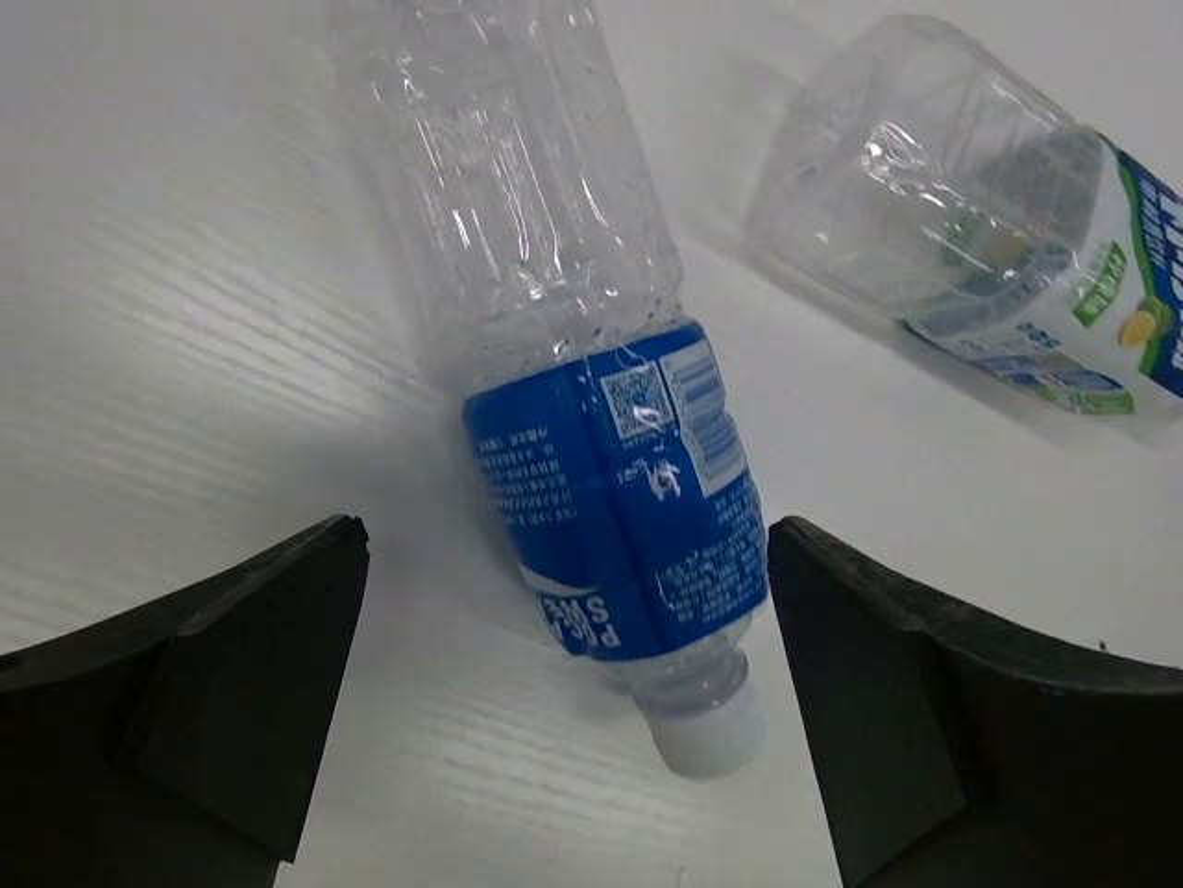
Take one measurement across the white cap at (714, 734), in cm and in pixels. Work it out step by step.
True size ≈ 2.8 cm
Endpoints: (661, 752), (763, 718)
Apparent size = √((763 - 661)² + (752 - 718)²) = 108 px
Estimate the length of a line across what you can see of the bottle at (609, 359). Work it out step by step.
True size ≈ 5.7 cm
Endpoints: (465, 409), (701, 328)
Apparent size = √((701 - 465)² + (409 - 328)²) = 250 px
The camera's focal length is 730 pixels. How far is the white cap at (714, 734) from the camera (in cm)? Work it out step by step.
Depth = focal length · true size / apparent size = 730 · 2.8 / 108 = 18.9 cm
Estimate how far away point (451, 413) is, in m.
0.200
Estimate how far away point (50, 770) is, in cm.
6.4
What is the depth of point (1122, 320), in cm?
20.3
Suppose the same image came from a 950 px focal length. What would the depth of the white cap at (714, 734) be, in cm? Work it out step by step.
Depth = focal length · true size / apparent size = 950 · 2.8 / 108 = 24.6 cm
